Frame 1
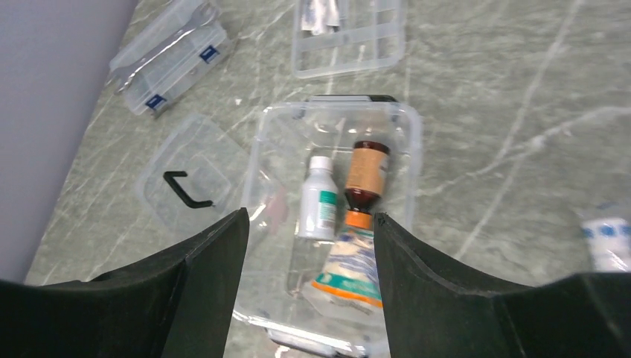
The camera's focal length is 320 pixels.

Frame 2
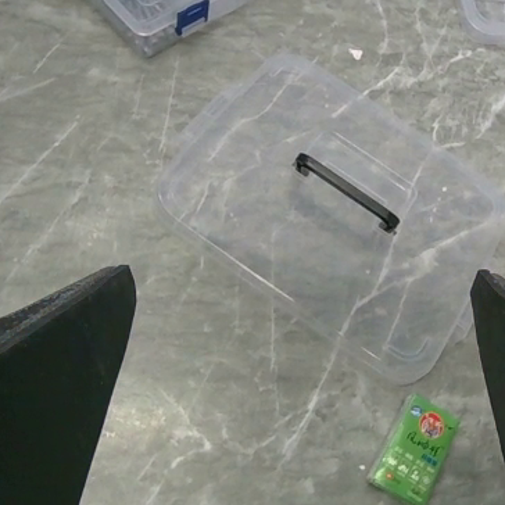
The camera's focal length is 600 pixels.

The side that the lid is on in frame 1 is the left.
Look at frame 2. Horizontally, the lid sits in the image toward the right.
